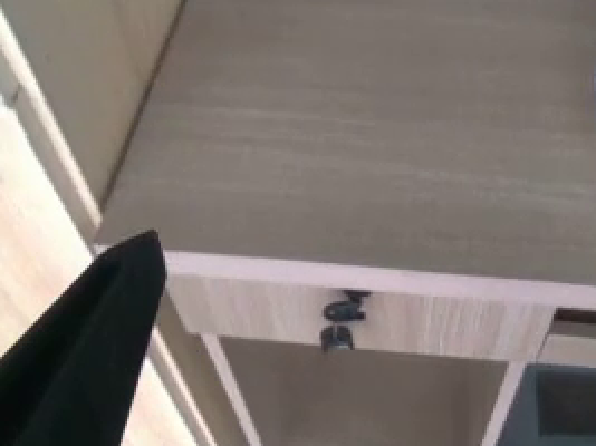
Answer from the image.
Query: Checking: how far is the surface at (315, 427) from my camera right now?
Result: Roughly 101.6 cm.
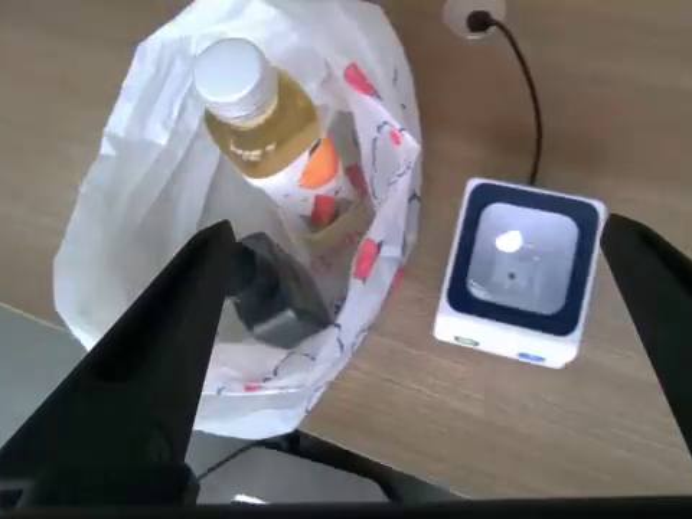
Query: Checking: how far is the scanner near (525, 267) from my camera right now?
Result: Roughly 30.9 cm.
